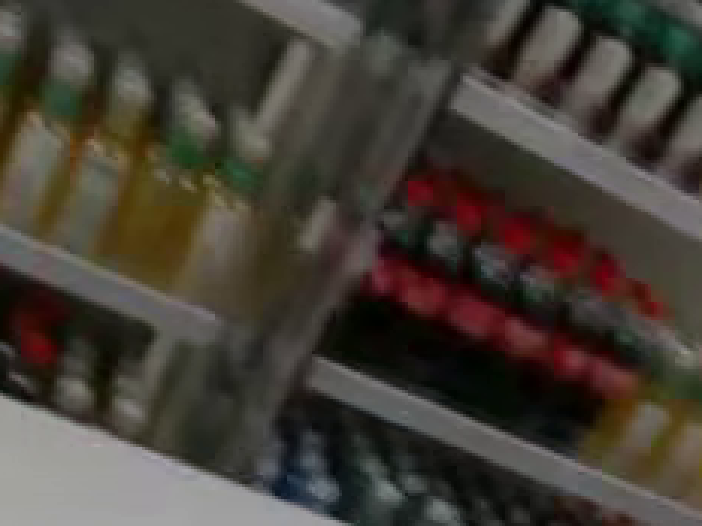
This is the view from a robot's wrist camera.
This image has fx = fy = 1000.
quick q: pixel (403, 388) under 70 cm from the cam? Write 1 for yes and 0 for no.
0
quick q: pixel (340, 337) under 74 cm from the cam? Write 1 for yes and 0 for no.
0
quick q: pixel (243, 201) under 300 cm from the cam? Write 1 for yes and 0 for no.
1
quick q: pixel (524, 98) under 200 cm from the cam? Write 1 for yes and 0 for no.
1
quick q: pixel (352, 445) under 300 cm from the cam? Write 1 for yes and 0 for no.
1
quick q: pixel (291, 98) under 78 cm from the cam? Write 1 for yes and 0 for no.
0
